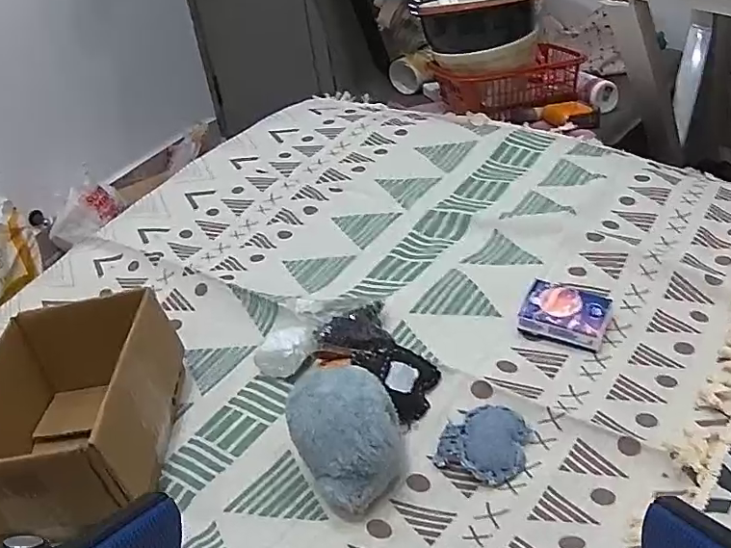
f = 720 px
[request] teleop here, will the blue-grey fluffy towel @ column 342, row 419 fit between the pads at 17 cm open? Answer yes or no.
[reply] yes
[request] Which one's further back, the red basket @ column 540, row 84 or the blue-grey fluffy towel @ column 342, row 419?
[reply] The more distant is the red basket.
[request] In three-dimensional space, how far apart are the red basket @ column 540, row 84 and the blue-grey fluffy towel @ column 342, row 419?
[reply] My estimate is 64.6 cm.
